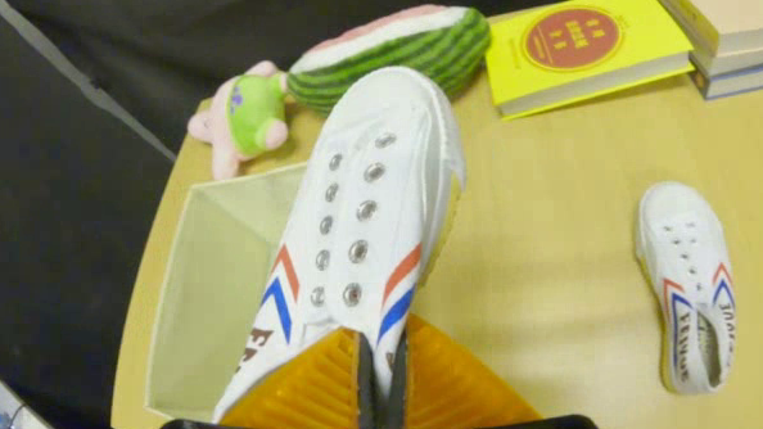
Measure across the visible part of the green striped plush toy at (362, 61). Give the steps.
Real size ≈ 27.7 cm
Edges: (288, 73), (489, 42)
Size in pixels = √((489 − 288)² + (73 − 42)²) = 203 px
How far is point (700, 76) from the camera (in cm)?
42.1
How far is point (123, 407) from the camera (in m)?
0.396
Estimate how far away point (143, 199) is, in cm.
100.6
